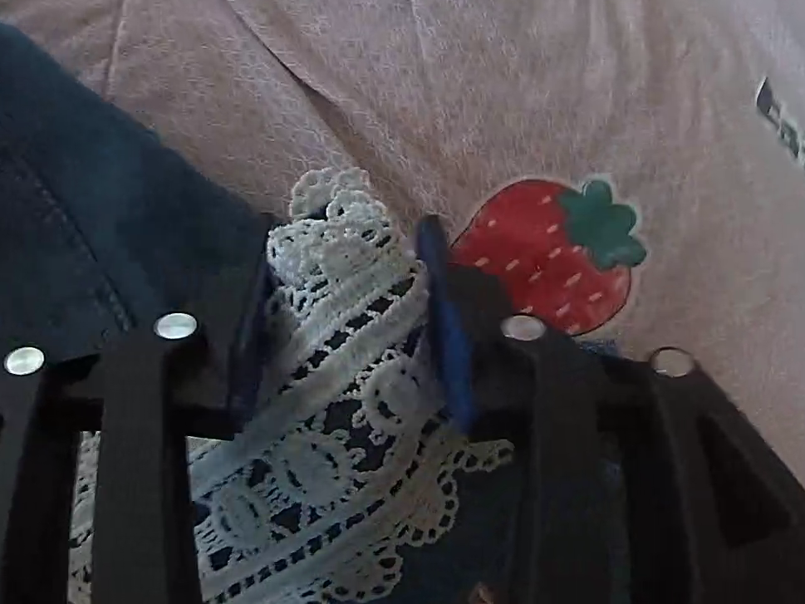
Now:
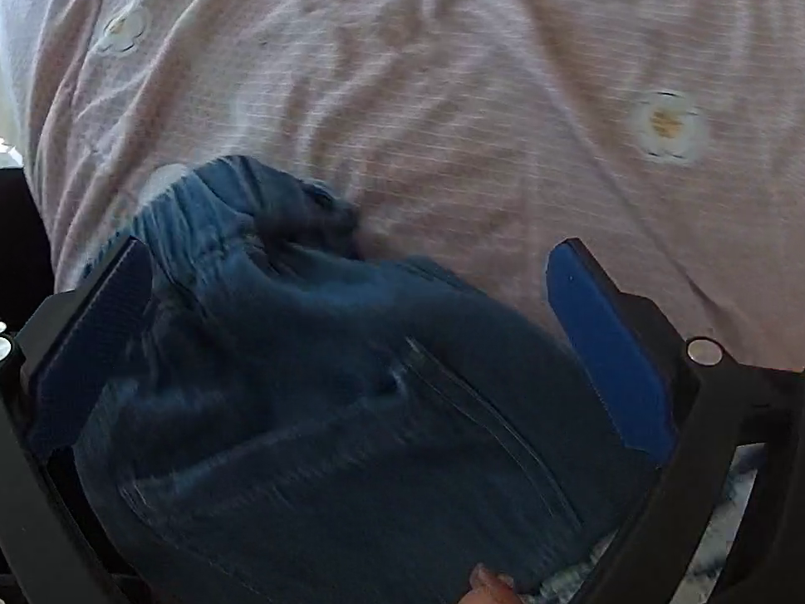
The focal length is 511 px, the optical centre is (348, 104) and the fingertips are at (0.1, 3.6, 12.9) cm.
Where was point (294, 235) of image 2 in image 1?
out of view
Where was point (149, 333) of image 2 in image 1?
out of view
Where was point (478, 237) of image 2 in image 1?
[71, 31]
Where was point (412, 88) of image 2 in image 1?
out of view
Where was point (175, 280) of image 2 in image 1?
out of view
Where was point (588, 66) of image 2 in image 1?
out of view
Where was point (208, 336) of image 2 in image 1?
out of view
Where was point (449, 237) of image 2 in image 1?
[47, 32]
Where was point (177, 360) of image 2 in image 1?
out of view
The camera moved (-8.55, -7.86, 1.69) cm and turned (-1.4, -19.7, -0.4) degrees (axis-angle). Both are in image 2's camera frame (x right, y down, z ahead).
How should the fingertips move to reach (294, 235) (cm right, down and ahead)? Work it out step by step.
Same point in image 1: out of view, so can't triangulate
Estimated depth ≈ 13.8 cm
Right of the camera ≈ -1.5 cm
Down from the camera ≈ 3.7 cm
Offset = (right, down, depth) − fingertips = (-1.5, 3.7, 13.8) − (0.1, 3.6, 12.9) = (-1.6, 0.1, 0.9) cm
Between the fingers? maybe
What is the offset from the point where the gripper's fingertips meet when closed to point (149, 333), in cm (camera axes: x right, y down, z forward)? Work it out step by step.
Same point in image 1: out of view, so can't triangulate
Estimated depth ≈ 12.9 cm
Right of the camera ≈ -5.8 cm
Down from the camera ≈ 6.7 cm
Offset = (right, down, depth) − fingertips = (-5.8, 6.7, 12.9) − (0.1, 3.6, 12.9) = (-5.9, 3.1, 0.0) cm
Between the fingers? no
